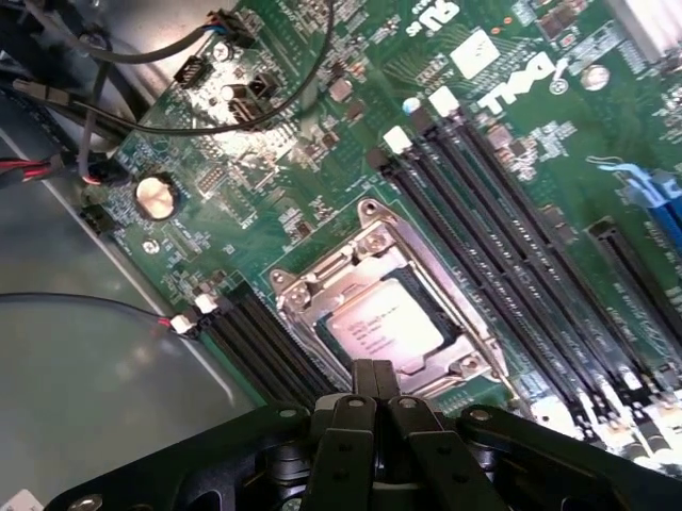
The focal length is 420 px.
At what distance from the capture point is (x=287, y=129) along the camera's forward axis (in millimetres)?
177

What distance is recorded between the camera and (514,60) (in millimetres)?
149

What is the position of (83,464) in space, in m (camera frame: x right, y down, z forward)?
(-0.095, 0.076, 0.154)

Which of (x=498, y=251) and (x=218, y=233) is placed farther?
(x=218, y=233)

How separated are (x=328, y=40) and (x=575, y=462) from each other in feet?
0.49

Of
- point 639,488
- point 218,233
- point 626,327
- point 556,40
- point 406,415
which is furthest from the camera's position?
point 218,233

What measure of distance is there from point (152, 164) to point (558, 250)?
18.3 centimetres

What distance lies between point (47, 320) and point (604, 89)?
23.2 cm

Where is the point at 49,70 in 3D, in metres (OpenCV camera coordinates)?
(-0.141, -0.092, 0.201)

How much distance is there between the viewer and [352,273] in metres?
0.18

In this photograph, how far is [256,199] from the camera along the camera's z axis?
0.630ft

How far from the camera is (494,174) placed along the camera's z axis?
159 mm

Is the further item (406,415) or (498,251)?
(498,251)

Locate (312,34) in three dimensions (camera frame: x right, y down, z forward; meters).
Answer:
(-0.011, -0.088, 0.162)

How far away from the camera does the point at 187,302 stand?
0.22 m

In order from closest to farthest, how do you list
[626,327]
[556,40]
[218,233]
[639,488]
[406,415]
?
[639,488] < [406,415] < [556,40] < [626,327] < [218,233]

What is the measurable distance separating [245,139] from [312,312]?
8.3cm

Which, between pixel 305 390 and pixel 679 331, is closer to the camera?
pixel 679 331

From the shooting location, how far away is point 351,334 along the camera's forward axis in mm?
194

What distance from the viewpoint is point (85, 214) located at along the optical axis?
20.6 centimetres

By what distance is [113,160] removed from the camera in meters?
0.20

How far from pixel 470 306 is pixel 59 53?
227 millimetres

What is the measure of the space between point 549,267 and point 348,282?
83 mm
